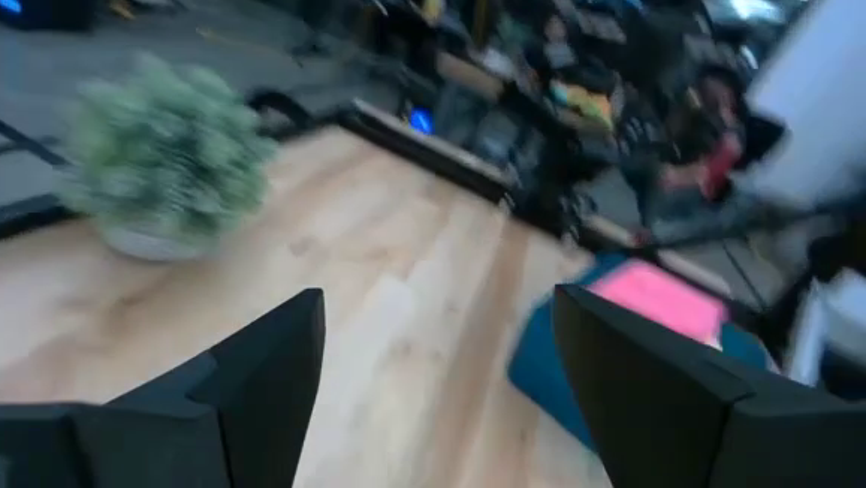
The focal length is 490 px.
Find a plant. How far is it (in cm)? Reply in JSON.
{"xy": [169, 151], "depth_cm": 30.7}
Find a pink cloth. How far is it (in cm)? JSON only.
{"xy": [637, 286], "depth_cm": 42.6}
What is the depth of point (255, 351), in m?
0.073
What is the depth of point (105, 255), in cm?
35.2
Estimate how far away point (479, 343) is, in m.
0.433
